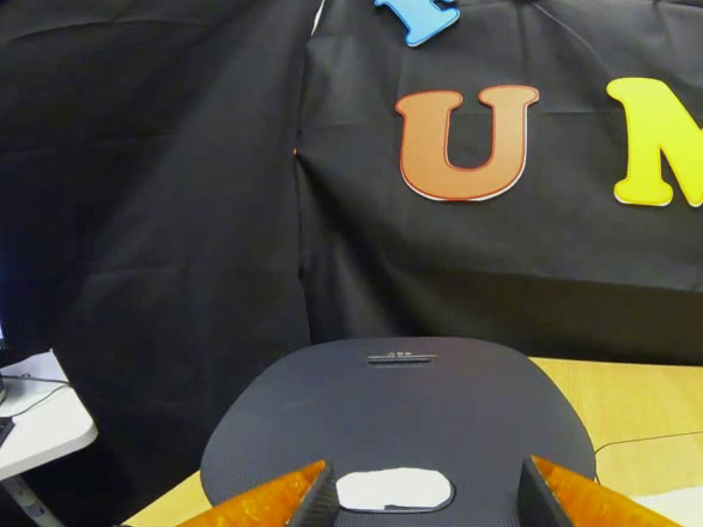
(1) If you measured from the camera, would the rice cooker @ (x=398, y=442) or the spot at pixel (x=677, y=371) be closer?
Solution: the rice cooker @ (x=398, y=442)
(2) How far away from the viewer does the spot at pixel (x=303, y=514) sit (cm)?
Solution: ~9.8 centimeters
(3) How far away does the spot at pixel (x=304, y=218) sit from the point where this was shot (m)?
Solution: ~0.959 meters
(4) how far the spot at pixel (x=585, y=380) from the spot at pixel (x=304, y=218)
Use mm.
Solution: ~755 millimeters
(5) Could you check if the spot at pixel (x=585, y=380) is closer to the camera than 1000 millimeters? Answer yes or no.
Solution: yes
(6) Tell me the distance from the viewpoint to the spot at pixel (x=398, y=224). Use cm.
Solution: ~80.7 centimeters
